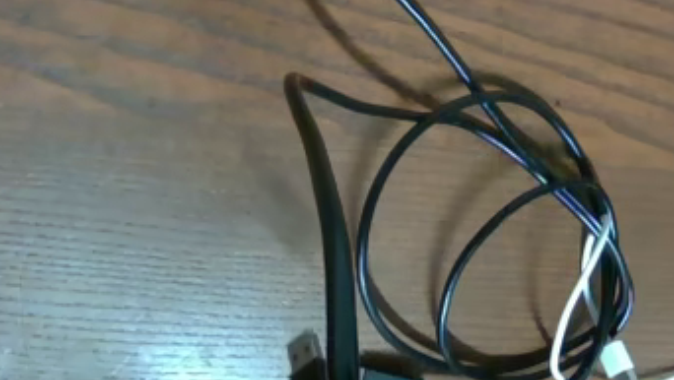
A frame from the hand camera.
quick q: the spot at pixel [375, 85] under 100 mm from the cam? no
Determine the distance from the spot at pixel [584, 347] to the spot at pixel [375, 85]. (Unit: millimeters) Number only. 168
how far away is the spot at pixel [430, 219] from the camera in this shot
(Unit: millimeters) Number only. 281
From the camera's viewpoint, is the spot at pixel [111, 121] closer in than the spot at pixel [584, 347]? yes
how far the spot at pixel [535, 81] from the spot at pixel [111, 121]
(Unit: millimeters) Number only. 177
Pick the nearer of the spot at pixel [535, 81] and the spot at pixel [60, 56]. spot at pixel [60, 56]
Range to the spot at pixel [334, 142]? (Unit: millimeters) Number only. 265
